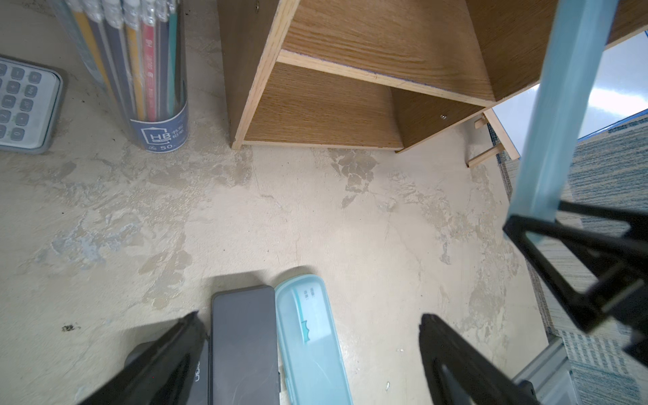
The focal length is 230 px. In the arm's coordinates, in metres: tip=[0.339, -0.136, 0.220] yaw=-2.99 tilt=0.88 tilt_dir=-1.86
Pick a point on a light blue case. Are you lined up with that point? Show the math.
Light blue case: at (311, 355)
Spot straight below the gripper: (239, 292)
Gap right in the image: about 0.092 m
Gap up in the image: about -0.072 m
Image right, in the arm's axes = (cos(yaw), sin(yaw)) = (cos(-2.99), sin(-2.99)) = (-0.989, -0.151)
Image up, in the arm's axes = (-sin(yaw), cos(yaw)) = (0.151, -0.989)
Move = gap right * image right + gap up * image up = 0.092 * (-0.989, -0.151) + (-0.072) * (0.151, -0.989) = (-0.102, 0.057) m
Target = tip + move = (0.339, -0.136) + (-0.102, 0.057) = (0.237, -0.079) m
Distance to move = sqrt((-0.102)^2 + 0.057^2) = 0.117 m
Lined up (within 0.02 m)? 0.117 >= 0.02, so no
